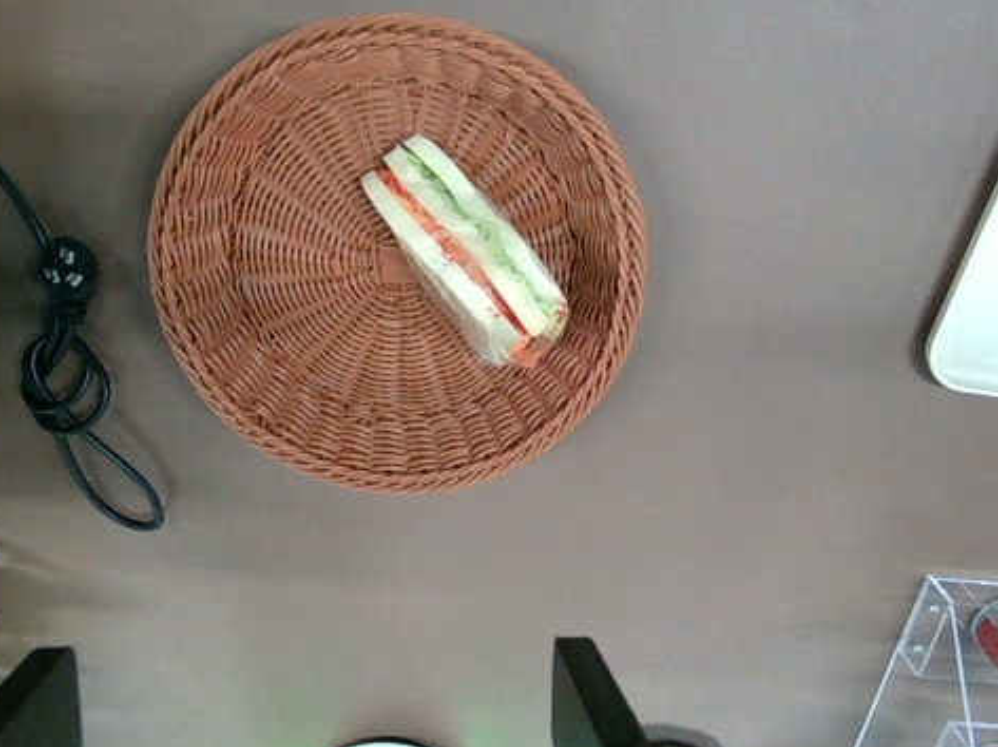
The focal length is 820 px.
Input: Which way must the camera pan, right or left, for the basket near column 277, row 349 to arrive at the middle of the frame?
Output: left
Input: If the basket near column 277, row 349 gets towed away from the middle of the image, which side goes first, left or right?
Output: left
